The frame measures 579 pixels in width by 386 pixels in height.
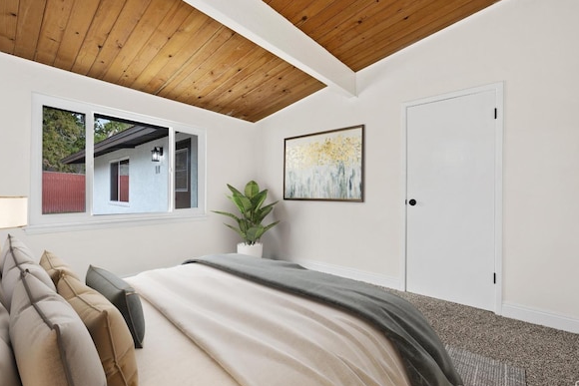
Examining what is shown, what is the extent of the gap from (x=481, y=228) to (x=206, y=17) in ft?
10.2

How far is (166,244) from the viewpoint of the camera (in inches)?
145

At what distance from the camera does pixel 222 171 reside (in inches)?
171

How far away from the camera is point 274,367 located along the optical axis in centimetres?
89

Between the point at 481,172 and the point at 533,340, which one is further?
the point at 481,172

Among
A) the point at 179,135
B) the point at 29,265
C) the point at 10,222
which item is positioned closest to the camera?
the point at 29,265

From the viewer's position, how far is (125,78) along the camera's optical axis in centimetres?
316

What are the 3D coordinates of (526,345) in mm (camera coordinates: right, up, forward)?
(1709, -1101, 2048)

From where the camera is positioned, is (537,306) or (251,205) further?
(251,205)

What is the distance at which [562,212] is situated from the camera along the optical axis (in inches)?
92.5

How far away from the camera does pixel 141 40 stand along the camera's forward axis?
8.57ft

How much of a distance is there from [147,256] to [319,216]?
2.23 metres

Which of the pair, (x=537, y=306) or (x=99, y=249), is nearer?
(x=537, y=306)

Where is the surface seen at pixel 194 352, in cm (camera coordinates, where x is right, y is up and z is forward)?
(-33, -55, 100)

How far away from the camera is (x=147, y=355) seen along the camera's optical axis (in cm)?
99

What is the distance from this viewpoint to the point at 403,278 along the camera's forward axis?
3.21m

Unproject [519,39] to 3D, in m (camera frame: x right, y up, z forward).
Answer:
(2.05, 1.37, 2.58)

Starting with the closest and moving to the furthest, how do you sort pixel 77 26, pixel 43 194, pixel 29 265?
pixel 29 265, pixel 77 26, pixel 43 194

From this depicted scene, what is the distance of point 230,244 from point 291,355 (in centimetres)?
362

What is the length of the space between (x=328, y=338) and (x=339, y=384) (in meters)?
0.18

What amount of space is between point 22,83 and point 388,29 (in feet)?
11.3

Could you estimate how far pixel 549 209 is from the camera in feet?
7.89

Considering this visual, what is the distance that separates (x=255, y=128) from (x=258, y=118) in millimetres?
211
